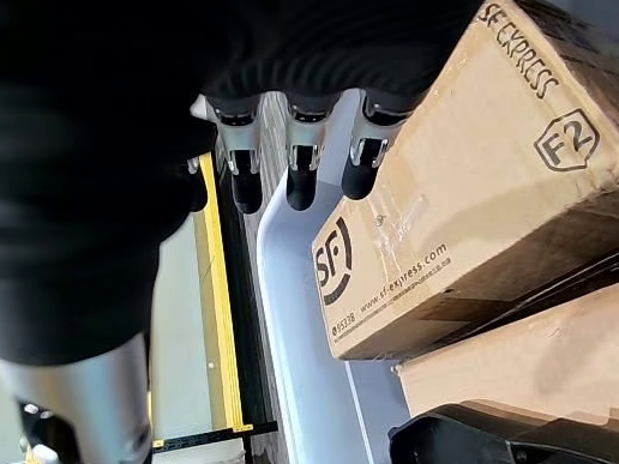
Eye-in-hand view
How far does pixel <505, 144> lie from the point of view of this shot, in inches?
9.7 inches.
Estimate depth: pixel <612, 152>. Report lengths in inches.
Pixel <612, 152> sits about 7.9 inches away.
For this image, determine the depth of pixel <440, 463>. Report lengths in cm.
I'd say 32.7 centimeters.
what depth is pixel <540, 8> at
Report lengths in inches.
That's 10.5 inches.
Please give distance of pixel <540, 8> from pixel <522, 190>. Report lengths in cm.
That's roughly 12.4 centimeters.
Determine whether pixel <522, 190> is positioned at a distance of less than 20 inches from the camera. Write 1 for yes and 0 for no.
1
